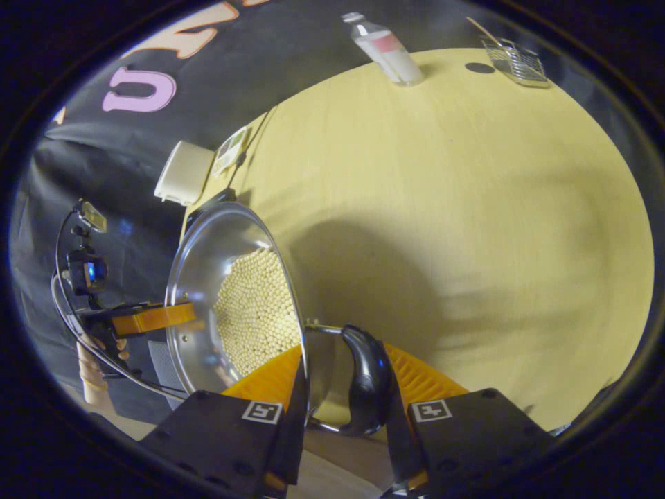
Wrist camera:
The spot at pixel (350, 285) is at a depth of 25.5 centimetres.
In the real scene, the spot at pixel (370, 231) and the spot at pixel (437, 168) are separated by 11.6 centimetres, point to point.
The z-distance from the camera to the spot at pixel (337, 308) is 25.9 centimetres.
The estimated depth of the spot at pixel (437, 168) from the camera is 21.6 centimetres.
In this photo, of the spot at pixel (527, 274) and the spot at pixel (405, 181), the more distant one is the spot at pixel (405, 181).
